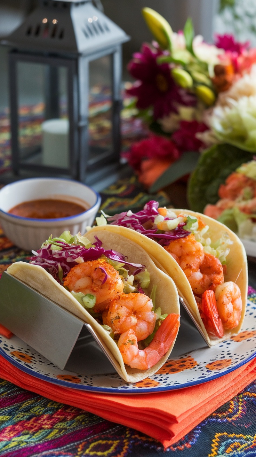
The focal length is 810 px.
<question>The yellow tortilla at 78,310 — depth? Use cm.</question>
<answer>58.6 cm</answer>
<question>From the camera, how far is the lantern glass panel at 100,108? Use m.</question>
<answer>1.004 m</answer>
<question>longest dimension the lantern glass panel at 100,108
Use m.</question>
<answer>0.128 m</answer>
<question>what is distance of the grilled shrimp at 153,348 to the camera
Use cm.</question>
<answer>60.2 cm</answer>
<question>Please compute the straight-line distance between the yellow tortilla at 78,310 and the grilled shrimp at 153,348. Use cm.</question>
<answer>6.3 cm</answer>
